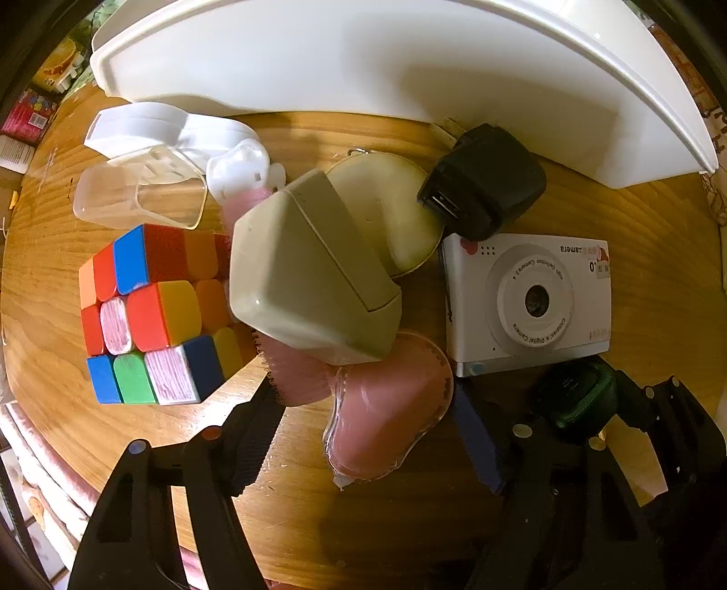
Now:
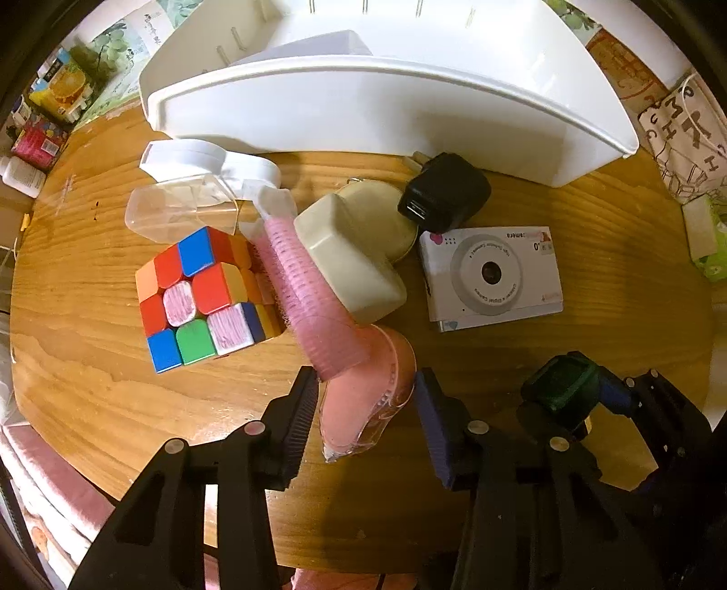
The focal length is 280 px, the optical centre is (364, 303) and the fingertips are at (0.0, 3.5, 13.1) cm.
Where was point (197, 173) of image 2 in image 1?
[149, 145]
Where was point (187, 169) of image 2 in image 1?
[137, 141]
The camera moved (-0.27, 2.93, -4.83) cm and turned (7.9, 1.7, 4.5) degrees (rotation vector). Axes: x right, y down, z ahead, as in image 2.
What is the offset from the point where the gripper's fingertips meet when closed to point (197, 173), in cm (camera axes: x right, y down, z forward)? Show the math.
Same point in image 1: (149, 145)
Lens distortion: too large to triangulate
Depth by eye ~ 14.2 cm
Right of the camera ~ -10.7 cm
Down from the camera ~ -8.3 cm
From the fingertips = (right, down, depth) - fingertips = (-10.7, -8.3, 14.2) - (0.0, 3.5, 13.1) = (-10.7, -11.8, 1.1) cm
Would the fingertips close on that exact spot? no
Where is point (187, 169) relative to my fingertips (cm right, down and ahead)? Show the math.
Same point in image 1: (137, 141)
Lens distortion: too large to triangulate
Depth by eye ~ 13.7 cm
Right of the camera ~ -11.2 cm
Down from the camera ~ -8.5 cm
From the fingertips = (right, down, depth) - fingertips = (-11.2, -8.5, 13.7) - (0.0, 3.5, 13.1) = (-11.2, -12.0, 0.6) cm
Would the fingertips close on that exact spot? no
